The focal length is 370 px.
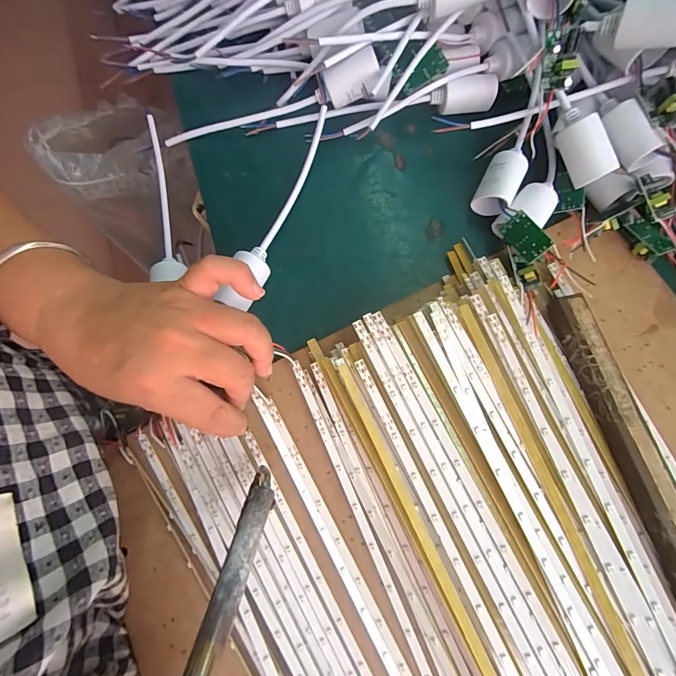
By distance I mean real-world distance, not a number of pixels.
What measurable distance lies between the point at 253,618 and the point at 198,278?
0.198m

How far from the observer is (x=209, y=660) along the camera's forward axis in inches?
6.06

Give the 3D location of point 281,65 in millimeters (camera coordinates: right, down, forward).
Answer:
(-50, -240, 322)

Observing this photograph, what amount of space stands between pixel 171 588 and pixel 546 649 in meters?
0.212

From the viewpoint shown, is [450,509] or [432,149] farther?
[432,149]

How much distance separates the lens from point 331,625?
0.219 m

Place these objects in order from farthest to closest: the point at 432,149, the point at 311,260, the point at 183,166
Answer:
the point at 183,166 > the point at 432,149 > the point at 311,260

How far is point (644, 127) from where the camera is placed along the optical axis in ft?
0.828

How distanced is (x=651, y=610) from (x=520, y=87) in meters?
0.388

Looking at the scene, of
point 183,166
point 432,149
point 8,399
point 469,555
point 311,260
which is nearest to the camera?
point 8,399

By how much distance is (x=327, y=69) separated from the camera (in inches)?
11.14

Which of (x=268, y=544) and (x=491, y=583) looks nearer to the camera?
(x=491, y=583)

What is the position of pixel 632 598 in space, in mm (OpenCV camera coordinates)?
(159, 141, 198)

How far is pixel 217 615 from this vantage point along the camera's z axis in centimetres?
16.4

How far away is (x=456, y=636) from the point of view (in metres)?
0.218

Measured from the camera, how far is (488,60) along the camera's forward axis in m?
0.301

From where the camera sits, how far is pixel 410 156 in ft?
1.025

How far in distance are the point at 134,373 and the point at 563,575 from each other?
0.251 metres

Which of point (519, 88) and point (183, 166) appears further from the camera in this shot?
point (183, 166)

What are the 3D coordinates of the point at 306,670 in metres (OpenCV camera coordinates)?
(-0.018, 0.190, 0.210)

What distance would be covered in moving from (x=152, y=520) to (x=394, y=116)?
1.165 ft

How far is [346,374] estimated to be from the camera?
0.788 feet

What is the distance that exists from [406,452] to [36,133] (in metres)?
0.533
